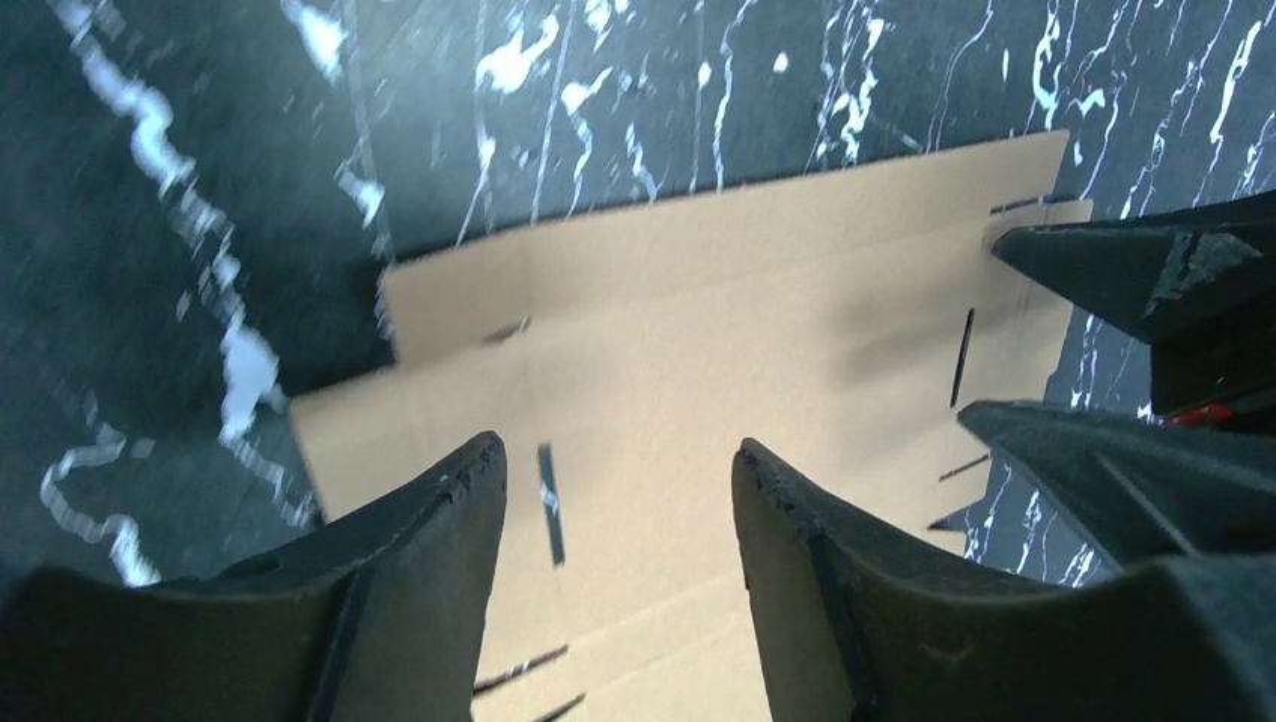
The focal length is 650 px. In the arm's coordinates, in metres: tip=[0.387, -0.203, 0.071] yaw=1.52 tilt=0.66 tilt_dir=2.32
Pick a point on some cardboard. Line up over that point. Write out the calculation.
Cardboard: at (635, 334)
Going straight down, the gripper lands at: (534, 363)
Gap right in the image ≈ 0.034 m
Gap up in the image ≈ 0.004 m
Image right, in the arm's axes = (cos(yaw), sin(yaw)) = (cos(1.52), sin(1.52)) = (0.051, 0.999)
Image up, in the arm's axes = (-sin(yaw), cos(yaw)) = (-0.999, 0.051)
Move = gap right × image right + gap up × image up = 0.034 × (0.051, 0.999) + 0.004 × (-0.999, 0.051) = (-0.002, 0.034) m
Goal = tip + move = (0.387, -0.203) + (-0.002, 0.034) = (0.385, -0.169) m
Distance to move = √((-0.002)² + 0.034²) = 0.034 m
Lined up already (within 0.02 m)? 0.034 ≥ 0.02, so no
